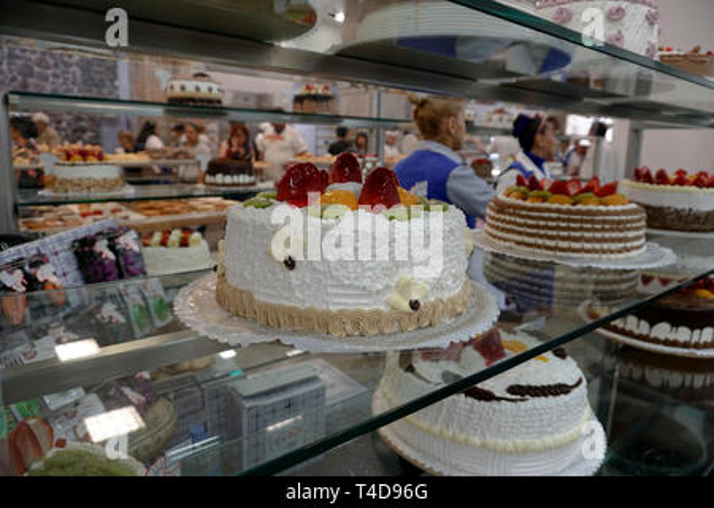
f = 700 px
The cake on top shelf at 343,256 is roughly 23.9 cm across.
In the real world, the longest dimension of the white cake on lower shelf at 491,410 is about 27.2 cm.
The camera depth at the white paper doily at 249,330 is 65.7 cm.
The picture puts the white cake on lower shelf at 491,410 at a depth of 85.7 cm.
